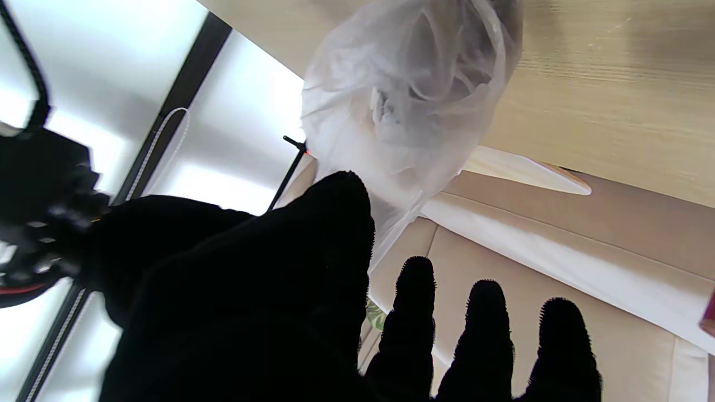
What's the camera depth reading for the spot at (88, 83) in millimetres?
700
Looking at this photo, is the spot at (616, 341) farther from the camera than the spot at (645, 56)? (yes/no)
Yes.
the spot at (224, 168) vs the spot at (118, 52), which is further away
spot at (224, 168)
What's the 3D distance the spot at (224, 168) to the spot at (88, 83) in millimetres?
385
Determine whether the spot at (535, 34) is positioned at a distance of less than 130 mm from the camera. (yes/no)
No.
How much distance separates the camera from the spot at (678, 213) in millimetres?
410
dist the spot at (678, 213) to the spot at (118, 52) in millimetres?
1102
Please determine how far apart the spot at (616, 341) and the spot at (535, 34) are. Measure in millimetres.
425
